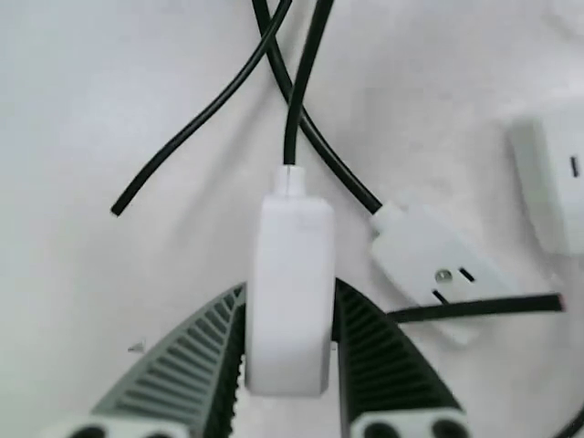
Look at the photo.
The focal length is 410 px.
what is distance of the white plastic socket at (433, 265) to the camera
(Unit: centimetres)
~12.2 cm

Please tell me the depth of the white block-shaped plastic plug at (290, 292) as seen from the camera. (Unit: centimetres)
~10.2 cm

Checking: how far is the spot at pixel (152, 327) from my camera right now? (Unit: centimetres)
~16.2 cm

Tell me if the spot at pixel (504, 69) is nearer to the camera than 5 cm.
No

